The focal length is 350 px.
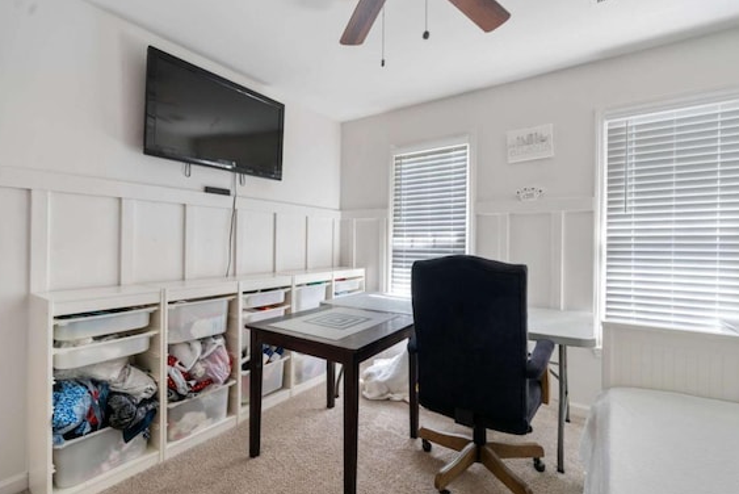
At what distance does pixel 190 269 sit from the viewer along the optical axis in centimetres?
242

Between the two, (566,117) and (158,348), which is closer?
(158,348)

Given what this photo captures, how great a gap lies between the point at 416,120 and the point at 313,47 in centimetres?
123

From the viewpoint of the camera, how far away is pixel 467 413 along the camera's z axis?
156 cm

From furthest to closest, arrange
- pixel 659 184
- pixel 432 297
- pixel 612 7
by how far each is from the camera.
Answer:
pixel 659 184, pixel 612 7, pixel 432 297

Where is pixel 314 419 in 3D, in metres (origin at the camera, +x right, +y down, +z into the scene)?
(-0.37, 1.19, 2.35)

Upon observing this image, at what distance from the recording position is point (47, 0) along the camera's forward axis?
71.7 inches

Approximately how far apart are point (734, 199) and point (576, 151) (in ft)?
3.02

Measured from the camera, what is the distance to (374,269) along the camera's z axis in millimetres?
3471

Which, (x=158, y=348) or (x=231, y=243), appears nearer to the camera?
(x=158, y=348)

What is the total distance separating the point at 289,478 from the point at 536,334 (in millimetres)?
1474

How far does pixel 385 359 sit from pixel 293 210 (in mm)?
1584

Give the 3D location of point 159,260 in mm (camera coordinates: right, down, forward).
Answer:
(-1342, 92, 2255)

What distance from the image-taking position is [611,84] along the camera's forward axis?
2.37 m

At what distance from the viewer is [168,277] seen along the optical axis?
2.31 meters

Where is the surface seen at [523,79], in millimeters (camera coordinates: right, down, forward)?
(1198, -1297, 2691)

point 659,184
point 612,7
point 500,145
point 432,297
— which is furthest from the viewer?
point 500,145

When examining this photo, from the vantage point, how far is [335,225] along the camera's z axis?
3644mm

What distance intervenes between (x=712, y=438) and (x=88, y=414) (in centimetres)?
255

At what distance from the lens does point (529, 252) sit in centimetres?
264

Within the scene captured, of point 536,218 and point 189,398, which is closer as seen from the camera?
point 189,398

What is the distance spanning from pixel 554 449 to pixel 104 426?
244 cm

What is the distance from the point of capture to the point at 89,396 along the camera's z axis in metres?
1.67
